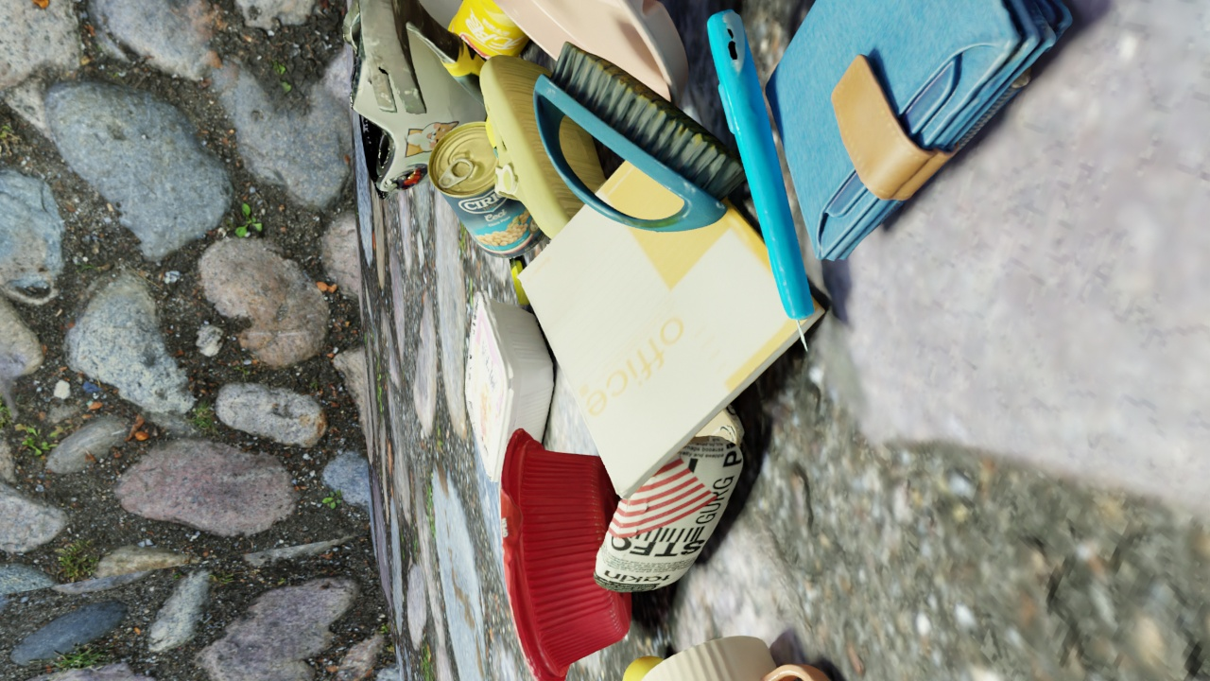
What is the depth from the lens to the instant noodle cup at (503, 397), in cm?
89.9
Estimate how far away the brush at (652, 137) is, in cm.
49.2
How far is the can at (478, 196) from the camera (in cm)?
77.5
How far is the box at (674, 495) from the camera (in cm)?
54.0
